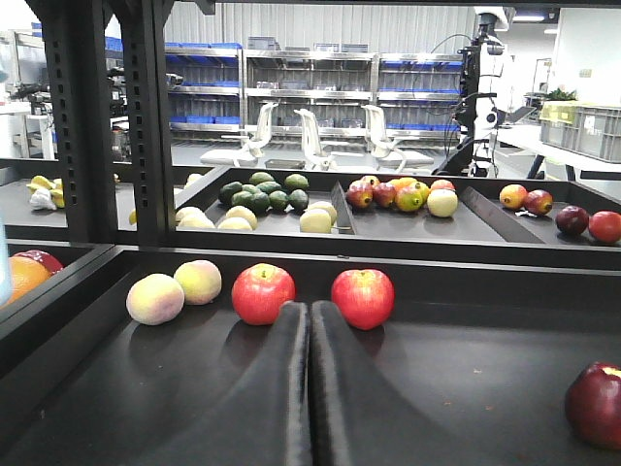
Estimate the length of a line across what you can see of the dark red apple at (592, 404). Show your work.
Physical span ≈ 7.9 cm
Edge pixels: (592, 364), (592, 444)
Span in the image = 444 − 364 = 80 px
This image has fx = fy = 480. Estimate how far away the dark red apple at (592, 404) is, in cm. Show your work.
Depth = focal length × physical span ÷ span in the image = 480 × 7.9 ÷ 80 = 47.4 cm
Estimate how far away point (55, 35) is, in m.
0.800
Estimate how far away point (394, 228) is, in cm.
123.3
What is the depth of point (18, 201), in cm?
140.5
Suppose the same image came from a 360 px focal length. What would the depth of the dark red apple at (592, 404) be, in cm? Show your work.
Depth = focal length × physical span ÷ span in the image = 360 × 7.9 ÷ 80 = 35.5 cm
